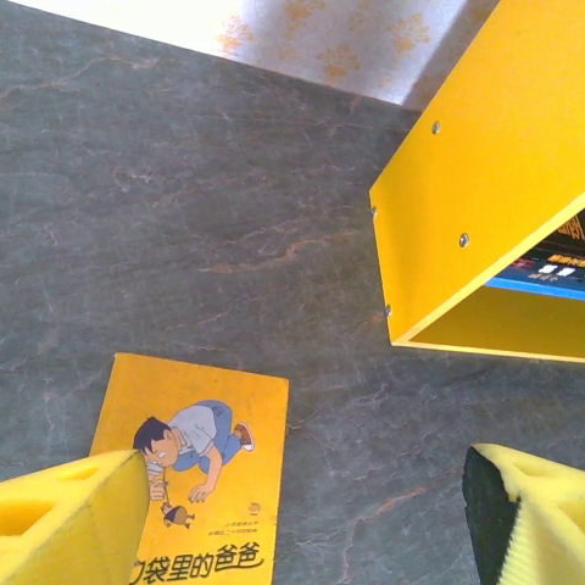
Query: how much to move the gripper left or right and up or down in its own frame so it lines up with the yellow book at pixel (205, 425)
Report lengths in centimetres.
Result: left by 7.8 centimeters, down by 18.6 centimeters
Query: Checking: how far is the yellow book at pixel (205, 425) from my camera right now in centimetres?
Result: approx. 37.7 centimeters
